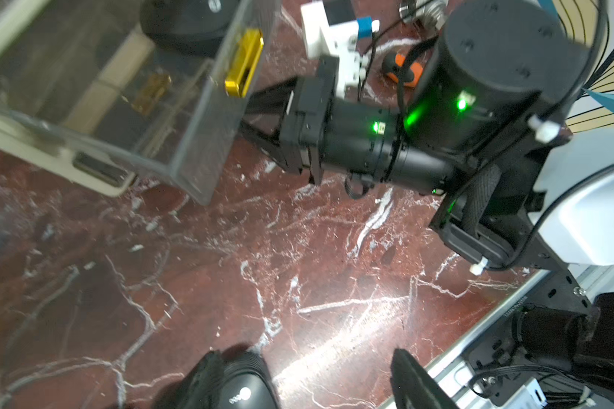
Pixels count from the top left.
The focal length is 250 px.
(1) Ignoring left-right and up-down, how far ahead of the fingers along the approach axis is the mouse? No need to be exact.
Solution: 82 mm.
(2) what's the side-to-side gap from the fingers to the mouse
No need to be exact.
Solution: Left: 58 mm.
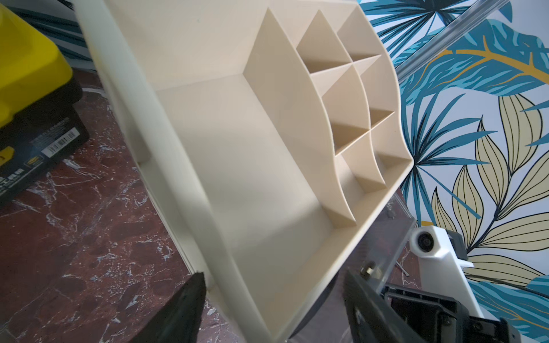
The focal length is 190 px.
(3) Ignoring left-right and up-down, how far ahead of the fingers along the approach axis is the beige organizer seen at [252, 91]? No need to be exact.
Solution: 118 mm.
(4) what's the side-to-side gap from the fingers to the beige organizer
No need to be exact.
Solution: Left: 19 mm.
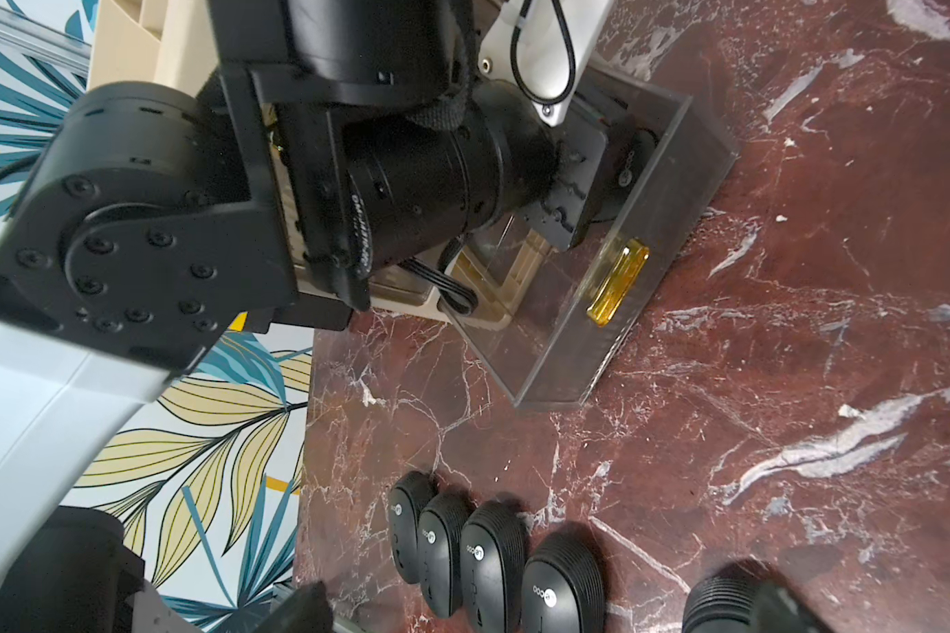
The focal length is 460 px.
(5) Ignoring left-right and up-down, how far ahead of the fingers along the approach axis is the mouse seen at [564, 605]? No need to be exact.
Solution: 129 mm.
(6) what's the side-to-side gap from the fingers to the mouse seen at [564, 605]
No need to be exact.
Solution: Right: 16 mm.
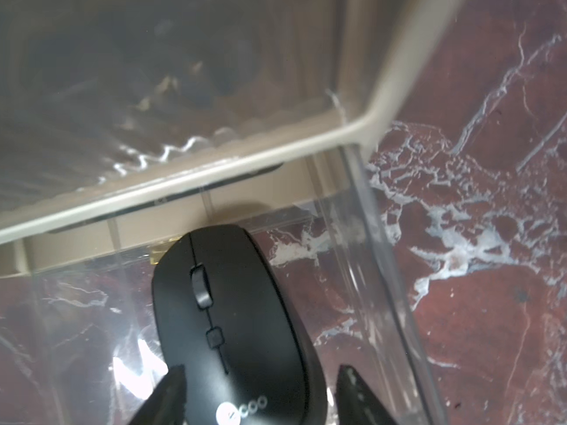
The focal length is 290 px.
(7) Ignoring left-right and up-down, how far ahead of the fingers along the approach axis is the dark mouse? No need to be exact.
Solution: 21 mm.
(8) what's the side-to-side gap from the fingers to the dark mouse
No need to be exact.
Solution: Left: 11 mm.
